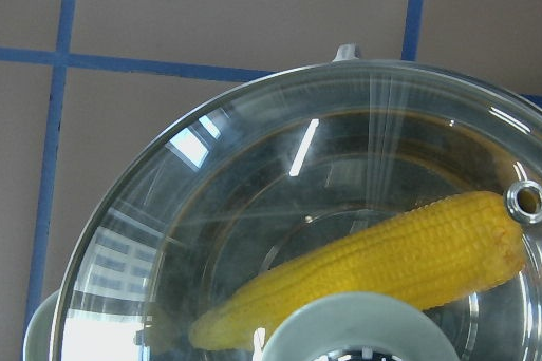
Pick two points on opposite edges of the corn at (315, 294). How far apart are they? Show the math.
Real size: about 17.3 cm
Edge pixels: (190, 336), (519, 226)
Apparent size = sqrt((519 - 190)^2 + (336 - 226)^2) = 347 px
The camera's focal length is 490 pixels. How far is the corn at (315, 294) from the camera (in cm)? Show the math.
Depth = focal length * real size / apparent size = 490 * 17.3 / 347 = 24.4 cm
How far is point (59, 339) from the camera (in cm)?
19.2
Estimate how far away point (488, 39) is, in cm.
33.0
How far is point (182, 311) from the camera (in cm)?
24.0
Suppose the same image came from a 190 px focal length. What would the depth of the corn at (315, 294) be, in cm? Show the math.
Depth = focal length * real size / apparent size = 190 * 17.3 / 347 = 9.5 cm
